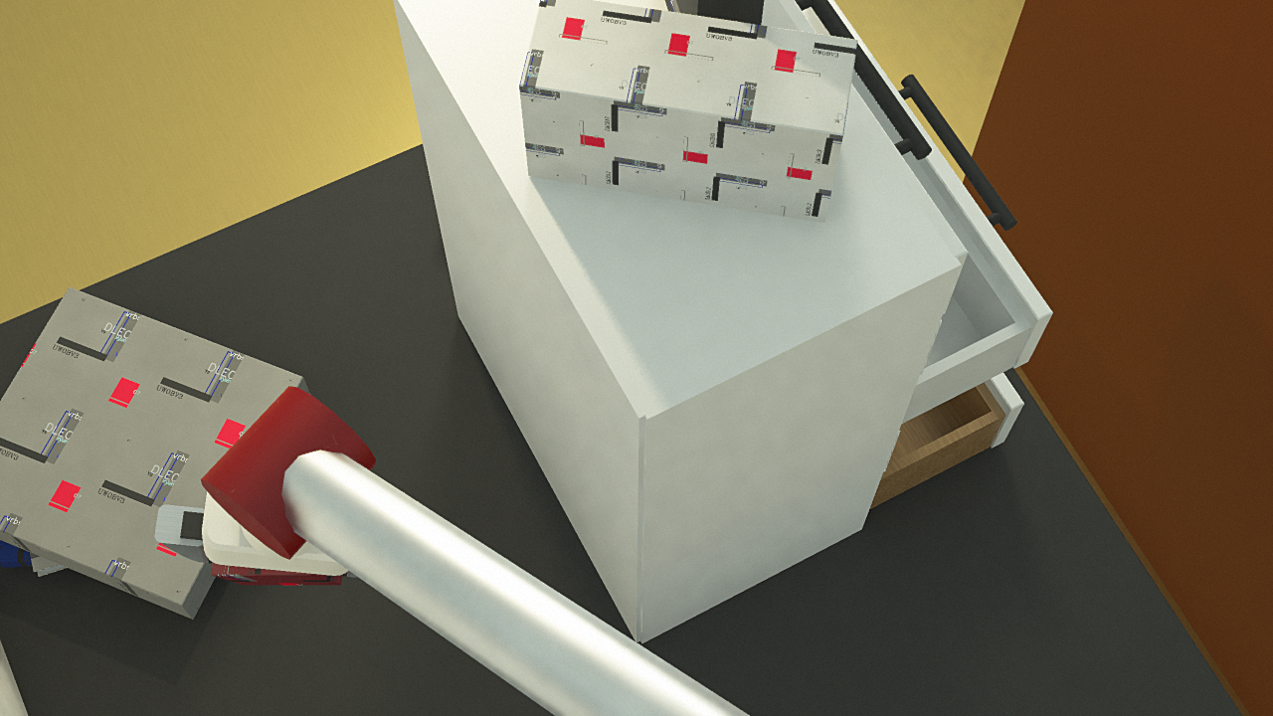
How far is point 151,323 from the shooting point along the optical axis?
1.38 meters

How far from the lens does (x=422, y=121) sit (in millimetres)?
1163

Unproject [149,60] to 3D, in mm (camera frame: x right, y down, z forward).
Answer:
(-702, -429, 2505)

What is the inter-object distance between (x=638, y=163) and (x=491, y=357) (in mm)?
451

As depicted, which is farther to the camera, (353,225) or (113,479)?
(353,225)

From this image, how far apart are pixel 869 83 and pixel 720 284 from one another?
0.19 m

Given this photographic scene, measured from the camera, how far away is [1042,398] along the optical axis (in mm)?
2286

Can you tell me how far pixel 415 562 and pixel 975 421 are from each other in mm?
634

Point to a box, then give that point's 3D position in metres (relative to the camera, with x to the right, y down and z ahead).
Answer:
[121, 443], at (-0.396, 0.065, 1.337)

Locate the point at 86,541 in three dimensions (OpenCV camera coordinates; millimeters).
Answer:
(-413, 138, 1304)

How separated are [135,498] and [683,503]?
1.544 ft

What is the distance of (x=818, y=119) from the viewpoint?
2.933ft

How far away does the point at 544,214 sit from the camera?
978 millimetres

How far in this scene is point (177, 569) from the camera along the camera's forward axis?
4.249ft

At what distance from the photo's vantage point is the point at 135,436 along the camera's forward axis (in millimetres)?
1339

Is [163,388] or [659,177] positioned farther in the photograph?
[163,388]

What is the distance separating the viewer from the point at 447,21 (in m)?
1.03

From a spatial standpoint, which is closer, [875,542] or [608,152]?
[608,152]
